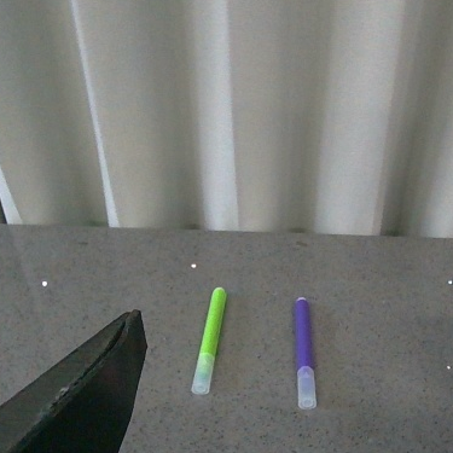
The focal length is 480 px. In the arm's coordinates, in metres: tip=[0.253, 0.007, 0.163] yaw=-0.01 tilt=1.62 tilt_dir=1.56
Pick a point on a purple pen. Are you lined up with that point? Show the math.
Purple pen: at (306, 375)
Where the gripper would land if it went straight down: below the picture
Error right in the picture ~ 0.014 m
Error up in the picture ~ 0.243 m
Picture right, in the arm's axes = (cos(yaw), sin(yaw)) = (cos(-0.01), sin(-0.01)) = (1.000, -0.010)
Picture up, in the arm's axes = (-sin(yaw), cos(yaw)) = (0.010, 1.000)
Move = error right * picture right + error up * picture up = 0.014 * (1.000, -0.010) + 0.243 * (0.010, 1.000) = (0.016, 0.243) m
Goal = tip + move = (0.253, 0.007) + (0.016, 0.243) = (0.269, 0.250) m
Distance to move = sqrt(0.016**2 + 0.243**2) = 0.244 m
Lined up (within 0.02 m)? 0.244 >= 0.02, so no
